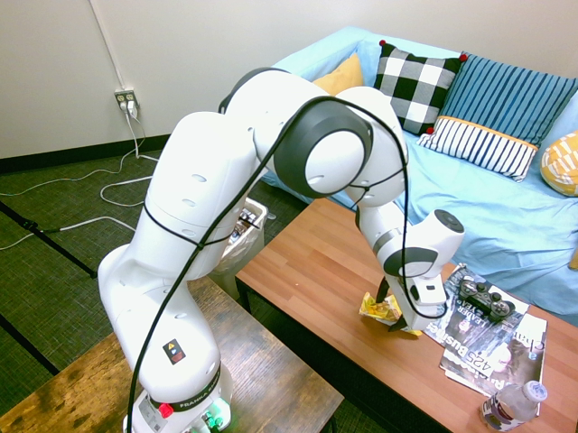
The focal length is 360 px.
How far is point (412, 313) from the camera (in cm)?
77.4
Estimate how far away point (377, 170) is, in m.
0.466
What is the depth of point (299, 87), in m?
0.382
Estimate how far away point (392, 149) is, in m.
0.455
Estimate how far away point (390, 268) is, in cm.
67.4
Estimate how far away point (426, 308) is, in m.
0.741
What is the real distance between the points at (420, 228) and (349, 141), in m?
0.393
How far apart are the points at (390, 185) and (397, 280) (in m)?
0.409
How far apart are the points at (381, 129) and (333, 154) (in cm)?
12.4
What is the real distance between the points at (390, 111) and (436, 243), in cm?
33.4
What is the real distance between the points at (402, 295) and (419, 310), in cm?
7.8
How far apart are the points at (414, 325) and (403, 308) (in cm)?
5.6
